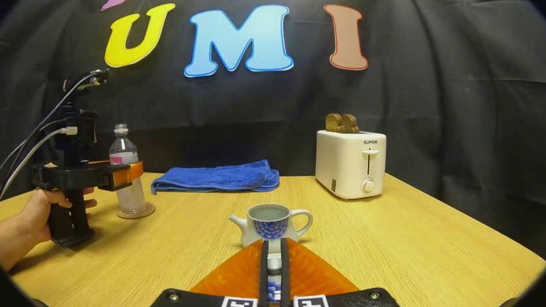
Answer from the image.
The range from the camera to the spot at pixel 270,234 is 0.250 metres.
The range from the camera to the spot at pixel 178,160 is 0.679 metres.
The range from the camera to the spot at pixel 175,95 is 0.621 metres.
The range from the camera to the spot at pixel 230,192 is 0.542 metres.
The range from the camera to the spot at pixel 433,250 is 0.210 metres.
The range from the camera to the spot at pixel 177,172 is 0.606 metres.
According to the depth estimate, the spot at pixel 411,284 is 0.158 metres from the camera.
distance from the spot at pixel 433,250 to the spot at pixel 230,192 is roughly 0.483 metres
